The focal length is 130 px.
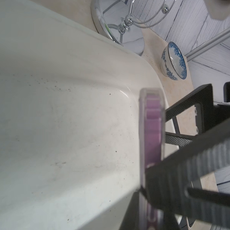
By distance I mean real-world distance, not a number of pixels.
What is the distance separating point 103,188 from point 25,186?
99mm

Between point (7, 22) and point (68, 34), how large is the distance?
0.049m

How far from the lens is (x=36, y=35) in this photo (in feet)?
0.546

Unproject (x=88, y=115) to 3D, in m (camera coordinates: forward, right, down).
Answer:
(0.229, -0.039, 0.002)

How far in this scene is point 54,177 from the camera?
181mm

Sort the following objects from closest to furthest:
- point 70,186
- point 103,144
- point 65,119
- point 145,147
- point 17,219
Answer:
point 145,147
point 17,219
point 70,186
point 65,119
point 103,144

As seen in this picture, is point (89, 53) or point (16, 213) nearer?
point (16, 213)

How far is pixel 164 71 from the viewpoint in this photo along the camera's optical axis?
0.412 metres

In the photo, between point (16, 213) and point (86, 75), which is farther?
point (86, 75)

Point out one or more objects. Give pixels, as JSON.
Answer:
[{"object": "phone", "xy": [153, 127]}]

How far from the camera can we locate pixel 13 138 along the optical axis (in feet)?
0.561

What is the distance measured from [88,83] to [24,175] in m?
0.147

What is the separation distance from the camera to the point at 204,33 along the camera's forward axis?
539 mm

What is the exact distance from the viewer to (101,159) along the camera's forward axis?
22.2 centimetres

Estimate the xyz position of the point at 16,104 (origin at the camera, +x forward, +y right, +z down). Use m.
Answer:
(0.181, -0.109, -0.010)

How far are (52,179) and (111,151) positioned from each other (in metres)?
0.092

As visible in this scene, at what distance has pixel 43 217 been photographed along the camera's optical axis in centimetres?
16.5

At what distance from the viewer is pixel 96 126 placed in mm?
233
